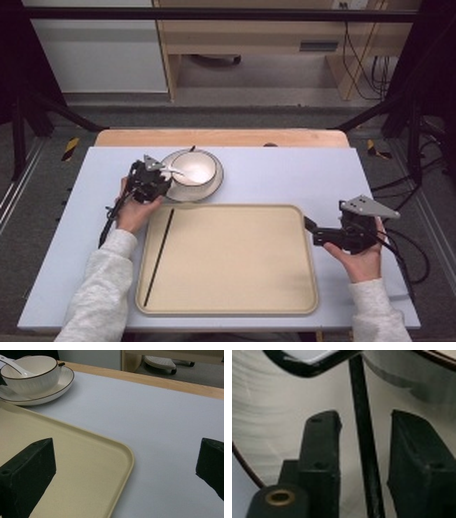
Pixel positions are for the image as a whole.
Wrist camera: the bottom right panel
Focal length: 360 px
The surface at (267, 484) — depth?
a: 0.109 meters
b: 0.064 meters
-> a
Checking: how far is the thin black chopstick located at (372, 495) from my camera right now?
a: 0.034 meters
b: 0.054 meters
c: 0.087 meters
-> c
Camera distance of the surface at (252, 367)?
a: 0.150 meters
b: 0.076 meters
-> a
